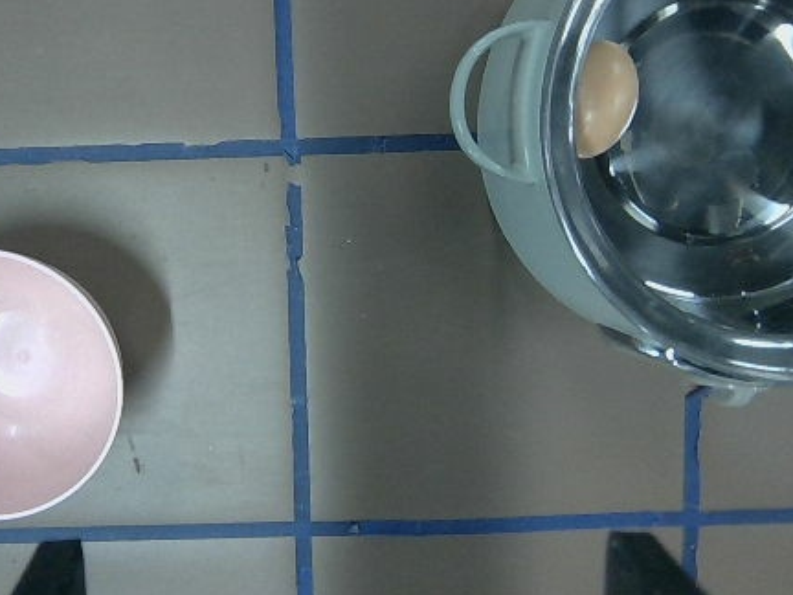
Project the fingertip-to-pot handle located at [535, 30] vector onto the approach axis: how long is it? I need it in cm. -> 23.5 cm
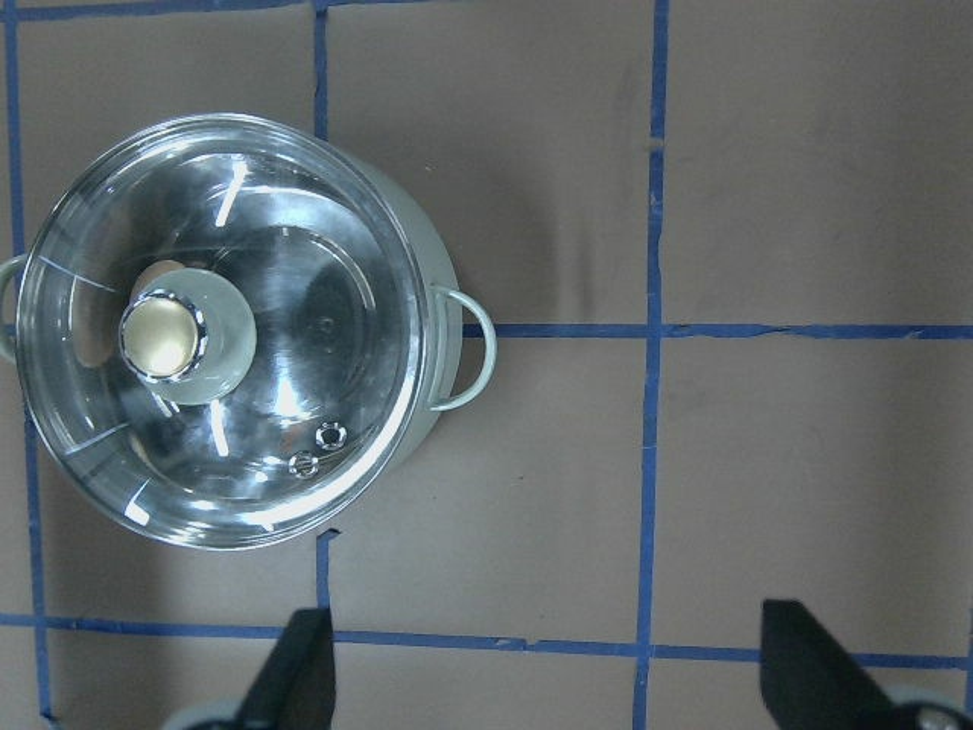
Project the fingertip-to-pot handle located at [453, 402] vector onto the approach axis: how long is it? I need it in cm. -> 24.7 cm
